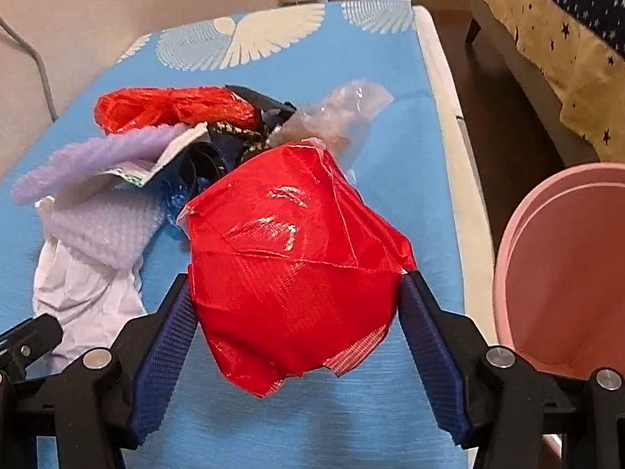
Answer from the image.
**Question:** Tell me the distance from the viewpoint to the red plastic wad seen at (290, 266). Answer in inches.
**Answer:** Around 4.3 inches.

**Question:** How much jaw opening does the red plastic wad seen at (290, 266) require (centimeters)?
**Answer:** Around 6.4 centimeters.

